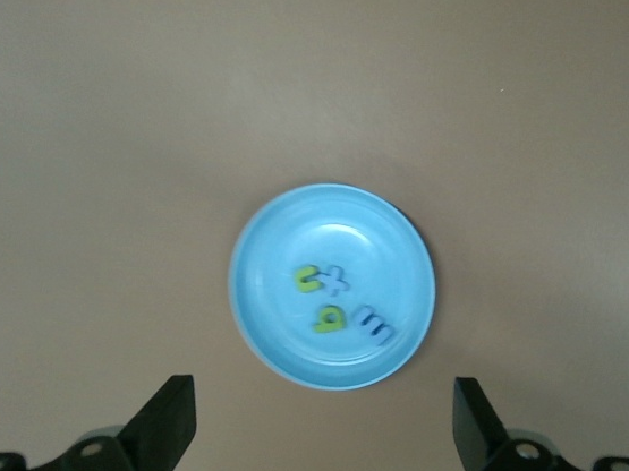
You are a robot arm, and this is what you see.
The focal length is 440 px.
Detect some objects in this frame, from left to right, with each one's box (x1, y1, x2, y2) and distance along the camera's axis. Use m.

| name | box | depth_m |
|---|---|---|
| blue plate | [229, 183, 435, 389] | 0.436 |
| green letter | [295, 265, 323, 293] | 0.445 |
| green letter | [314, 306, 346, 333] | 0.443 |

